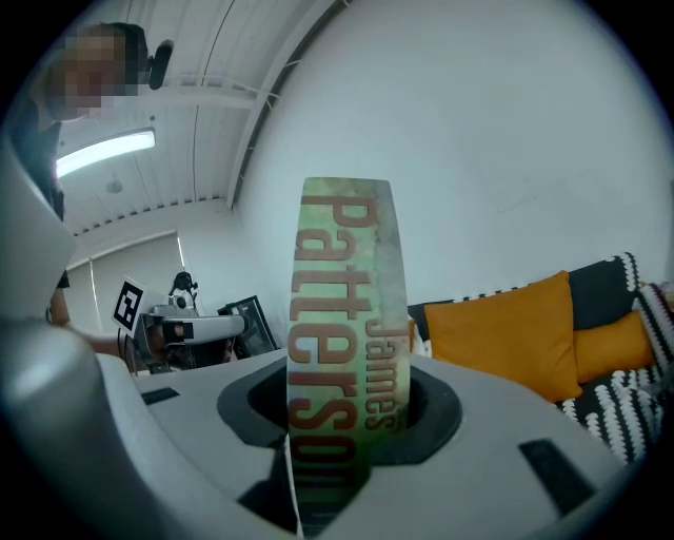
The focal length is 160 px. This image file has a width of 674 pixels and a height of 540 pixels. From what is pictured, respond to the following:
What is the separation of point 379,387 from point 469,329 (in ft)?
1.83

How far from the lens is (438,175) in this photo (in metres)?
0.52

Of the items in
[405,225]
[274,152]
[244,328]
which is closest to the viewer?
[244,328]

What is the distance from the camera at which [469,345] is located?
0.39 meters

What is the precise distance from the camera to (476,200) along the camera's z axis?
1.473 ft

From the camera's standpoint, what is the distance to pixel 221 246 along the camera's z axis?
2.11 m

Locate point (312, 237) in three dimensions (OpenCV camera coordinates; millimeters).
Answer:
(-13, -16, 76)

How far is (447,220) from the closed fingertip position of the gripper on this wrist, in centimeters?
67.0

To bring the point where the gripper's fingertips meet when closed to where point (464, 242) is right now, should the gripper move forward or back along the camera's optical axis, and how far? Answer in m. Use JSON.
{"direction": "forward", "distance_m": 0.413}

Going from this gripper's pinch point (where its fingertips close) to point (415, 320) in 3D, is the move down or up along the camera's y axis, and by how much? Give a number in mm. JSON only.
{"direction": "down", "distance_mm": 169}

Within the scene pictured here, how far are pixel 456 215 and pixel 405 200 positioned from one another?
0.22m

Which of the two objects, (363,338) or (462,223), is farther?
(462,223)

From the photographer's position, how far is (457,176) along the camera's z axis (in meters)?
0.47

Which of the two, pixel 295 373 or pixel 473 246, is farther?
pixel 473 246

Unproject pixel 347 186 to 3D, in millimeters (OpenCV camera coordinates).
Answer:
(5, -49, 86)

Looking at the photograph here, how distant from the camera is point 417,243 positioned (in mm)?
657

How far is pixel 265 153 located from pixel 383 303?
1932 millimetres

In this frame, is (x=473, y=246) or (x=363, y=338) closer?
(x=363, y=338)

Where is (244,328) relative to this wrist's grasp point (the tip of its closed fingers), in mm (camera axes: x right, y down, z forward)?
(-112, 20, 73)

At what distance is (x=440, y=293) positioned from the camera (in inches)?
24.99

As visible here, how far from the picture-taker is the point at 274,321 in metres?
2.33

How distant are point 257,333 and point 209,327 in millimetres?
1846

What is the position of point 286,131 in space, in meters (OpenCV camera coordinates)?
(-0.434, -1.170, 1.050)

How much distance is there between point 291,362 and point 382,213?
3.43 inches

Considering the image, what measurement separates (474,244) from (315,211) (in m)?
0.68

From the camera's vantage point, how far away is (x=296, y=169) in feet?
3.57

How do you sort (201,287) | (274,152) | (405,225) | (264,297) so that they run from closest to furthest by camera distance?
1. (405,225)
2. (274,152)
3. (201,287)
4. (264,297)
